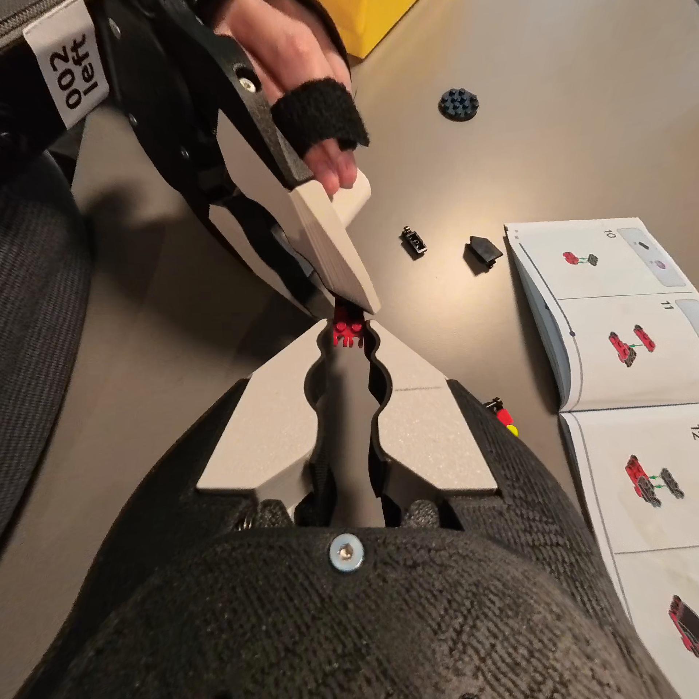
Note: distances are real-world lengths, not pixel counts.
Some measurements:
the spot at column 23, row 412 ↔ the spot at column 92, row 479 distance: 4.5 cm
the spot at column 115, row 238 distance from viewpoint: 19.6 cm
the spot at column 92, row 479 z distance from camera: 15.2 cm
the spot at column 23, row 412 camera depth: 13.7 cm
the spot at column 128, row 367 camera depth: 17.0 cm
